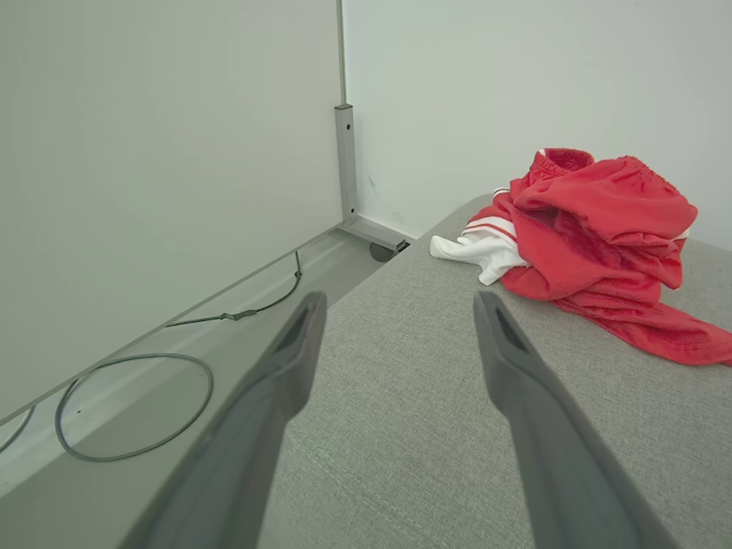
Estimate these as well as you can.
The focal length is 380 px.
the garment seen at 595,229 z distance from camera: 10.3 inches.
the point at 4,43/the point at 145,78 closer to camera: The point at 4,43.
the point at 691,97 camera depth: 18.6 inches.
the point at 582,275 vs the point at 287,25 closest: The point at 582,275.
